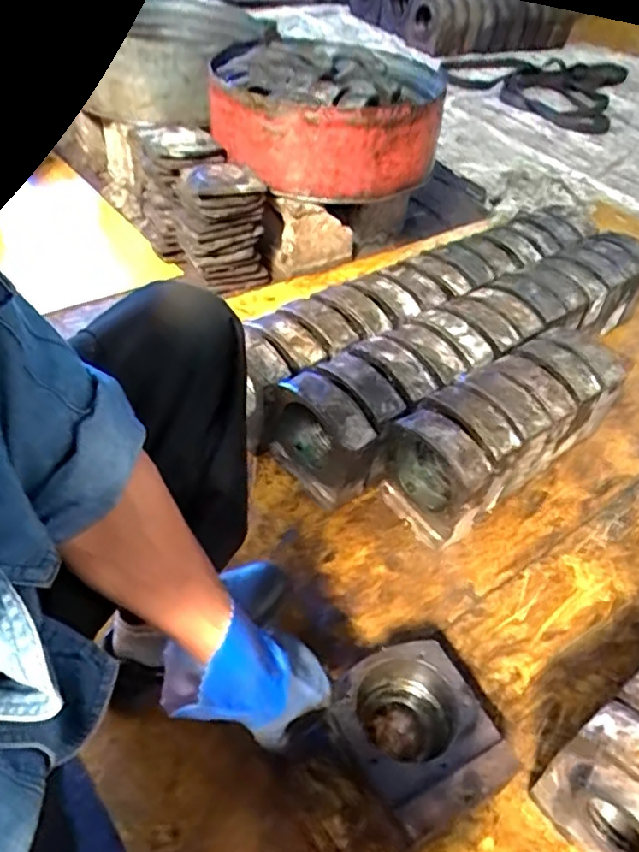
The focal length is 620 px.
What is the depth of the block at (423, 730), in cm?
74.9
